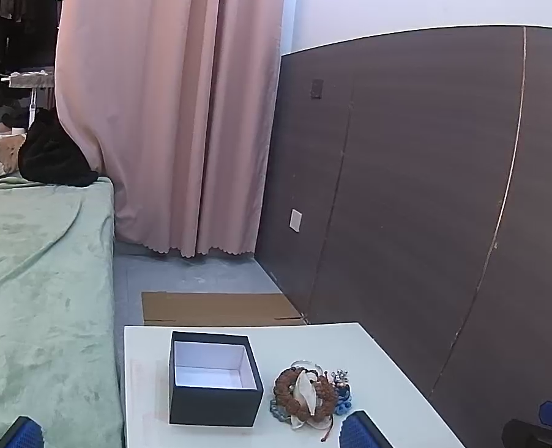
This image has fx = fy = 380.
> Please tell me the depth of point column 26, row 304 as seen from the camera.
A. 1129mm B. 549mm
B. 549mm
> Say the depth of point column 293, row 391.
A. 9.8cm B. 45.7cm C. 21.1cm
B. 45.7cm
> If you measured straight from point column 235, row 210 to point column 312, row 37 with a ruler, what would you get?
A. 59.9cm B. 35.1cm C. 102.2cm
C. 102.2cm
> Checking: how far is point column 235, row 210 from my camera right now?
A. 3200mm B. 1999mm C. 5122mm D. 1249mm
B. 1999mm
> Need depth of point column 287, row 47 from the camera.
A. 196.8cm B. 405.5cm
A. 196.8cm
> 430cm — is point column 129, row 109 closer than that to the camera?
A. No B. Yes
B. Yes
